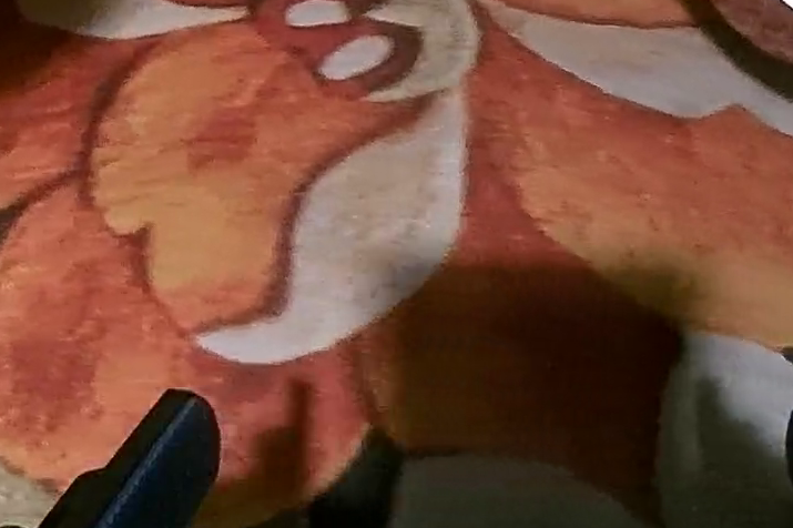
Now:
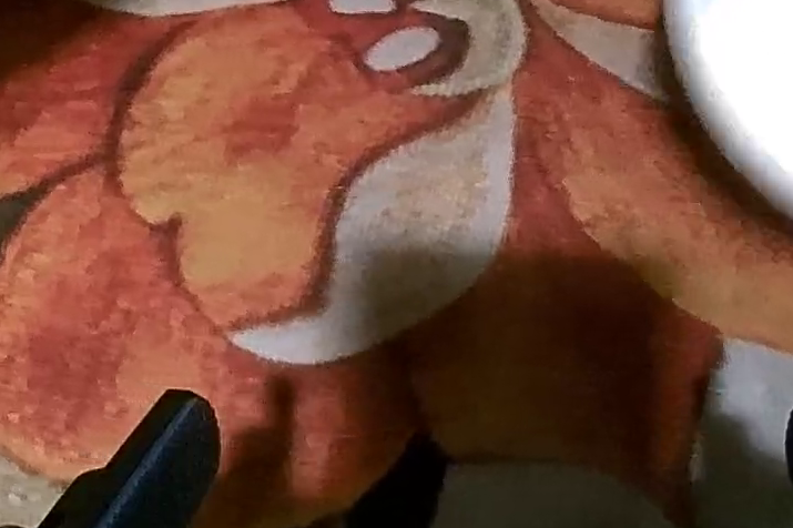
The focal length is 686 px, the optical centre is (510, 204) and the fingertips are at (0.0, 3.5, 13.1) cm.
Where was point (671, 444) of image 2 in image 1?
[629, 436]
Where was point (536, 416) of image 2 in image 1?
[489, 410]
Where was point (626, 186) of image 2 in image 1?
[579, 181]
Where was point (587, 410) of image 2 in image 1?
[540, 404]
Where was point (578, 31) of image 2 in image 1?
[531, 31]
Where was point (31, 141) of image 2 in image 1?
[11, 162]
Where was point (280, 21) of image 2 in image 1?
[239, 37]
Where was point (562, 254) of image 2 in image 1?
[515, 250]
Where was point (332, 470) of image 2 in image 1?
[293, 466]
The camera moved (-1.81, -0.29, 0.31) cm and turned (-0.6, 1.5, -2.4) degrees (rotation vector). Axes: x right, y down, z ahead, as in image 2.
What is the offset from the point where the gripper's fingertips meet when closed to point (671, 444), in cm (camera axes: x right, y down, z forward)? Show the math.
Match in image 1: (629, 436)
Lens distortion: large, but it has little effect on this depth
Corrected for the turn = (629, 436) rotated by (0.6, -1.5, 2.4) degrees = (601, 431)
Disparity in x = 601 − 671 = -70 px
Pixels from centre = 601 − 510 = 91 px
Depth = (focal length × move right − pixels from centre × move ahead) ÷ disparity = (686 × (-1.81) − 91 × 0.31) ÷ (-70) = (-1241.66 − 28.21) ÷ (-70) = -1269.87 ÷ (-70) = 18.1 cm
Right of the camera ≈ 4.5 cm
Down from the camera ≈ 6.8 cm
From the fingertips = (right, down, depth) − fingertips = (4.5, 6.8, 18.1) − (0.0, 3.5, 13.1) = (4.5, 3.3, 5.0) cm
Between the fingers? no
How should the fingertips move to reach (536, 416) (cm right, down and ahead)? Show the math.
Match in image 1: (489, 410)
Lens distortion: small
Corrected for the turn = (489, 410) rotated by (0.6, -1.5, 2.4) degrees = (463, 401)
Disparity in x = 463 − 536 = -73 px
Pixels from centre = 463 − 510 = -47 px
Depth = (focal length × move right − pixels from centre × move ahead) ÷ disparity = (686 × (-1.81) − (-47) × 0.31) ÷ (-73) = (-1241.66 − (-14.57)) ÷ (-73) = -1227.09 ÷ (-73) = 16.8 cm
Right of the camera ≈ 0.7 cm
Down from the camera ≈ 5.4 cm
From the fingertips = (right, down, depth) − fingertips = (0.7, 5.4, 16.8) − (0.0, 3.5, 13.1) = (0.7, 1.9, 3.7) cm
Between the fingers? no
